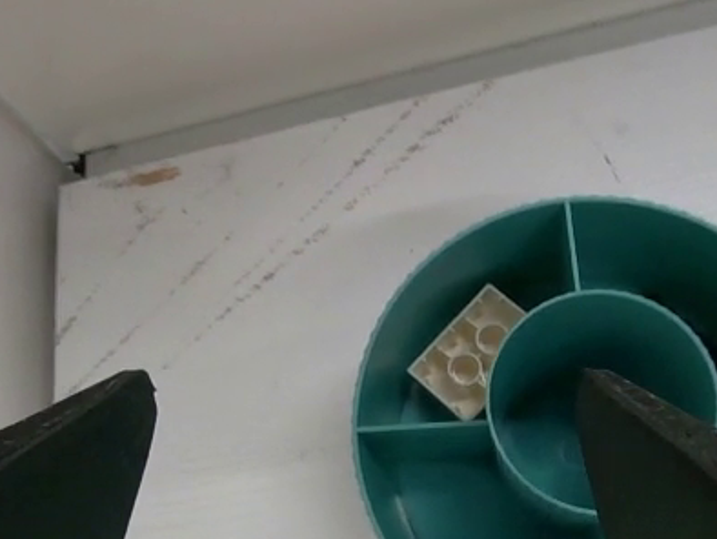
> Distance of the surface at (708, 86) from the lens? Reply in plain English.
That's 349mm.
> If I'm looking through this camera, how far away is the surface at (595, 0)? Reply in plain English.
388mm from the camera.
> What depth would a depth sensor at the camera report for the surface at (348, 301)? Reply in plain English.
I'd say 345mm.
> Depth to the surface at (302, 210), please. Reply in plain English.
Close to 371mm.
> Need depth of the surface at (208, 294) from the camera. Reply in plain English.
The camera is 364mm from the surface at (208, 294).
> what is distance of the surface at (239, 325) to the camera
Reply in plain English.
It's 353mm away.
> Work out how far the surface at (228, 31) is from the camera's viewpoint. Reply in plain English.
About 378mm.
> Let me check the distance from the surface at (708, 86) to the surface at (208, 294). Reply in plain English.
roughly 270mm
